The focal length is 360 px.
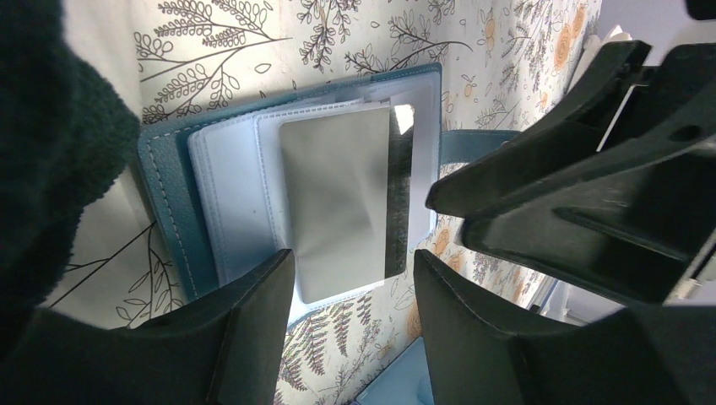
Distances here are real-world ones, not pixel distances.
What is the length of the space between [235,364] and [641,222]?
0.149m

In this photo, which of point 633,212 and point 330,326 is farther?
point 330,326

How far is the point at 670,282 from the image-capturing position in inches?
5.18

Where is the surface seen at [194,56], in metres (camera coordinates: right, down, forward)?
(-0.050, -0.046, 0.110)

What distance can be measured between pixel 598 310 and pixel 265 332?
85.0 cm

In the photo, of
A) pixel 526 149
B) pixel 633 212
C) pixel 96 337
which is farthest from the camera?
pixel 526 149

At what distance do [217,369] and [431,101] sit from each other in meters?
0.161

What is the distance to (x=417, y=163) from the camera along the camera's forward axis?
7.55 inches

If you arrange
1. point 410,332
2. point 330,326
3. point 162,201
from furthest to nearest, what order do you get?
point 410,332 > point 330,326 > point 162,201

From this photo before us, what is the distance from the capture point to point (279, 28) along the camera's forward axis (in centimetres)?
12.7

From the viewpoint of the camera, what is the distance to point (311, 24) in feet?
0.448

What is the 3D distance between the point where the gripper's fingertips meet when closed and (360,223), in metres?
0.021

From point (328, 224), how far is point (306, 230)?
0.010 m

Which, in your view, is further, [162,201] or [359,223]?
[359,223]

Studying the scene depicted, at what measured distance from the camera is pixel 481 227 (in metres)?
0.132

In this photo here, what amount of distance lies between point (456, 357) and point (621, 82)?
153 millimetres

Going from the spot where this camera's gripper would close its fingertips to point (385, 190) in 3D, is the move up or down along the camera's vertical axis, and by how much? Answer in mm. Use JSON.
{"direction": "up", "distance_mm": 26}

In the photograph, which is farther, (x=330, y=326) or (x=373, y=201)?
(x=330, y=326)

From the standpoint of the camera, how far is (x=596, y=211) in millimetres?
134

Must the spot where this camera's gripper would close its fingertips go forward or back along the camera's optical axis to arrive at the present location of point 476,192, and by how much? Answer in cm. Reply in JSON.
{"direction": "forward", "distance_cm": 2.1}

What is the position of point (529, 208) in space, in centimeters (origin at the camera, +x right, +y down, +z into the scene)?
(6.1, 0.1, 13.1)

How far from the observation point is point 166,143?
106mm

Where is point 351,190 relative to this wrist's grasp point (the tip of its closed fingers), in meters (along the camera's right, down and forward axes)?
(-0.001, -0.026, 0.008)

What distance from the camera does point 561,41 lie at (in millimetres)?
334

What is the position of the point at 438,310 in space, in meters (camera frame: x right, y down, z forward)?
(0.023, 0.030, 0.104)

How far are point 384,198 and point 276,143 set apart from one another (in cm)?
6.4

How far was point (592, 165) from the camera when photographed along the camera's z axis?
0.424ft
